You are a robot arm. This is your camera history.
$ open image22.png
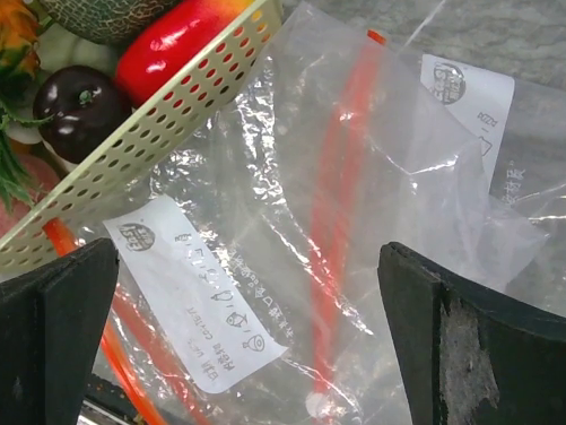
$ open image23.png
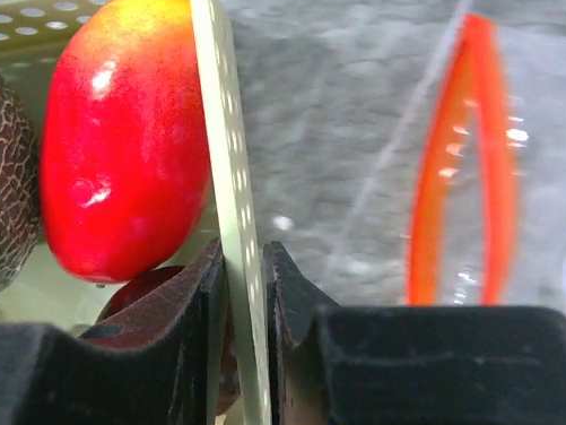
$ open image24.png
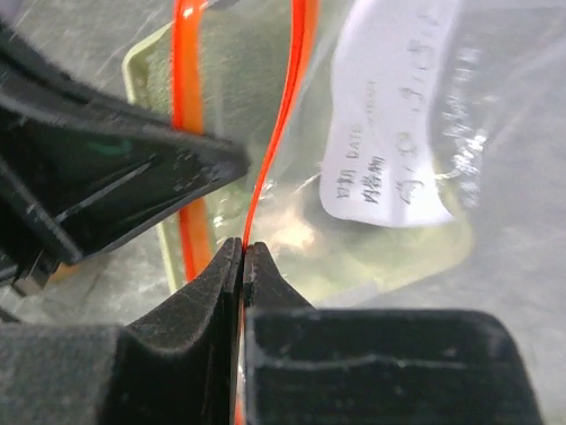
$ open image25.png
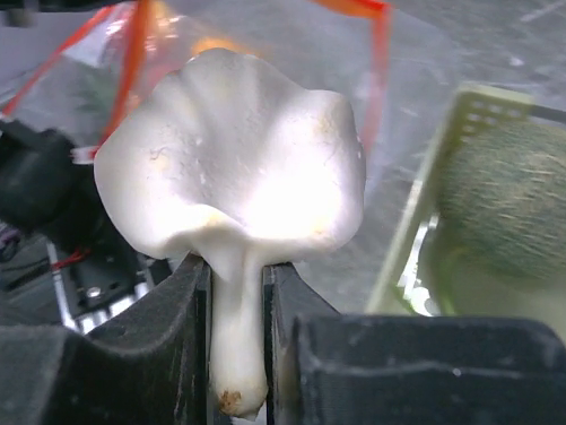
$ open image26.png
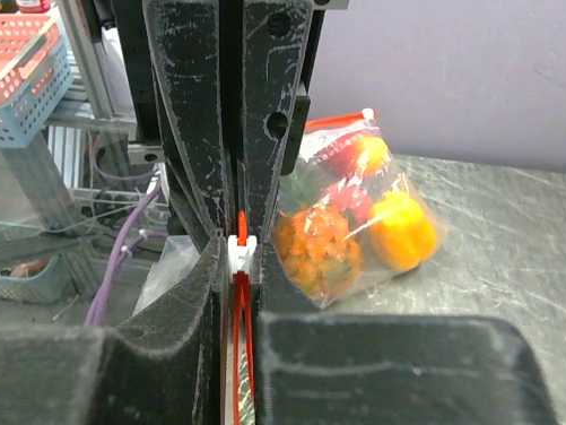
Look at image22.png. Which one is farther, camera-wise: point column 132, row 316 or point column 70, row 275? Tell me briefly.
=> Point column 132, row 316.
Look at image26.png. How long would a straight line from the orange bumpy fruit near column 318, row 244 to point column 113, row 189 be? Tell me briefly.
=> Estimated: 791 mm.
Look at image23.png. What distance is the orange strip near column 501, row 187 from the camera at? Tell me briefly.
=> Roughly 142 mm.
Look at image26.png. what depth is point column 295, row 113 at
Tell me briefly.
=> Roughly 180 mm from the viewpoint.
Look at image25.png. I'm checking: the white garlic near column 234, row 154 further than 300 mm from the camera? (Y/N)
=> N.
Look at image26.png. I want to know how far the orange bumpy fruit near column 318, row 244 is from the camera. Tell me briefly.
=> Depth: 459 mm.
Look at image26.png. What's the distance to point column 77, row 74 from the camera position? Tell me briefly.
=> Roughly 765 mm from the viewpoint.
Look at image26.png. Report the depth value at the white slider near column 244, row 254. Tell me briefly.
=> Approximately 127 mm.
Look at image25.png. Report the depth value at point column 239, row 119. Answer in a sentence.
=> The depth is 142 mm.
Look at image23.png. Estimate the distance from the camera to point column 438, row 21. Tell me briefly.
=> 191 mm or so.
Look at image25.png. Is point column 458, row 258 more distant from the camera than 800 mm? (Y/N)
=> N.
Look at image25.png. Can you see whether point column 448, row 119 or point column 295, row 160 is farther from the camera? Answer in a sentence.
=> Point column 448, row 119 is more distant.
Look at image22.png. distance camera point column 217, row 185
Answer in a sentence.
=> It's about 312 mm away.
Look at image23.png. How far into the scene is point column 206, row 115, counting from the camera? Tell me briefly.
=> Maybe 128 mm.
